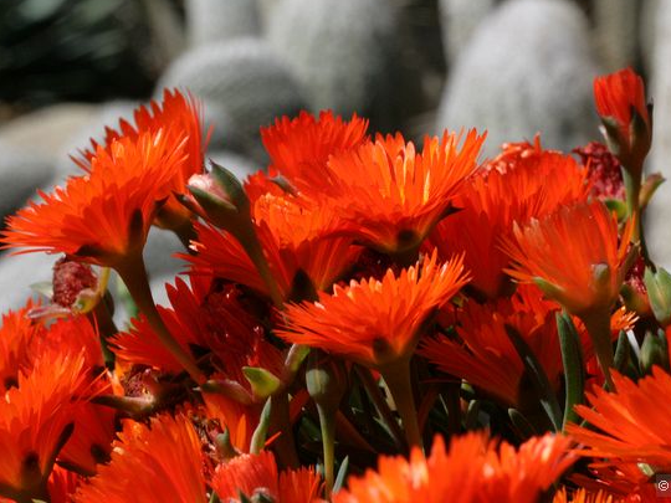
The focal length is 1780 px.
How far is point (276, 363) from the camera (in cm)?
42.0
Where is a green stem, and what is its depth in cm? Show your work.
Pixel: (150, 312)
Edges: (124, 260), (199, 384)
Size in the image = √((199 - 124)² + (384 - 260)²) = 145 px
Physical size ≈ 3.5 cm
Distance = focal length × physical size / size in the image = 1780 × 3.5 / 145 = 43.0 cm
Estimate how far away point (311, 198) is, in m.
0.426
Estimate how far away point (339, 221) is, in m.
0.417
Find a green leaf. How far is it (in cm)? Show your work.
Pixel: (570, 365)
Edges: (567, 313), (574, 421)
Size in the image = √((574 - 567)² + (421 - 313)²) = 108 px
Physical size ≈ 2.5 cm
Distance = focal length × physical size / size in the image = 1780 × 2.5 / 108 = 41.2 cm
